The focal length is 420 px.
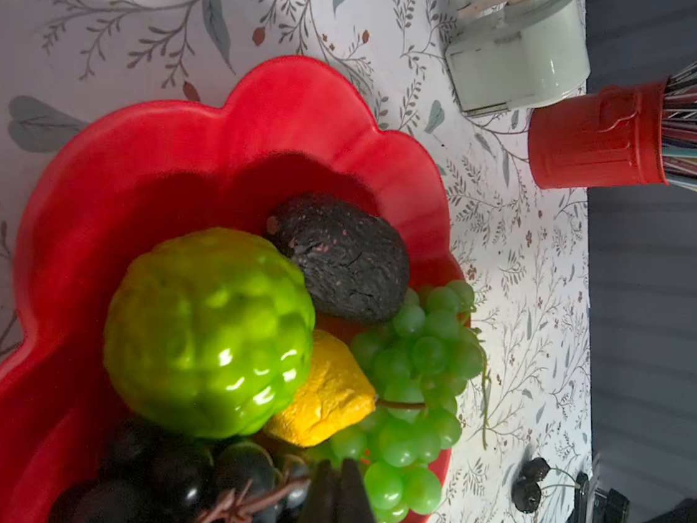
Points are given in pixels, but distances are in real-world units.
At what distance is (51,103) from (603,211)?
28.15 inches

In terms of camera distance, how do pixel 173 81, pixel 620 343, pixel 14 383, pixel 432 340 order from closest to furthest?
1. pixel 14 383
2. pixel 173 81
3. pixel 432 340
4. pixel 620 343

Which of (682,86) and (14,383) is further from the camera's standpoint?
(682,86)

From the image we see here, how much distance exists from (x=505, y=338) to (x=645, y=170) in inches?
7.70

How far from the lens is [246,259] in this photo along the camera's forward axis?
137mm

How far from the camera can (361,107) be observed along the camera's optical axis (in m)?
0.194

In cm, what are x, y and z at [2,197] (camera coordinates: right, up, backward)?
(-12.0, 2.1, -14.0)

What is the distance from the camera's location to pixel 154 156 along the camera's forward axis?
0.139m

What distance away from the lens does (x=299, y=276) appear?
151mm

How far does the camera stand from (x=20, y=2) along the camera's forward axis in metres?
0.139

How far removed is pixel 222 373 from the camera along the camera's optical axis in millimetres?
128

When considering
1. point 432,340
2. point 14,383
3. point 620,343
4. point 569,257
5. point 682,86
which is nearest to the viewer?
point 14,383

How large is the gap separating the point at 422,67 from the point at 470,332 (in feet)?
0.620

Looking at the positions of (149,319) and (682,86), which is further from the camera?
(682,86)

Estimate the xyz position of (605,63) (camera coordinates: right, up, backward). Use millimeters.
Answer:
(381, 275, -626)

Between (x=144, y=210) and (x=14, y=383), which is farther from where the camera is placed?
(x=144, y=210)

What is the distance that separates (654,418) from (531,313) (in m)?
0.350

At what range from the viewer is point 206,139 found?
0.152 meters

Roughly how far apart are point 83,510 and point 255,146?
13.6cm

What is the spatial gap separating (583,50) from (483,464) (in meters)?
0.346

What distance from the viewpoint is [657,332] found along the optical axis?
63.7 centimetres

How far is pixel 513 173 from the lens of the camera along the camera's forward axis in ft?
1.429

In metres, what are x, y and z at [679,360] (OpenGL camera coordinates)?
(0.473, -0.130, -0.623)
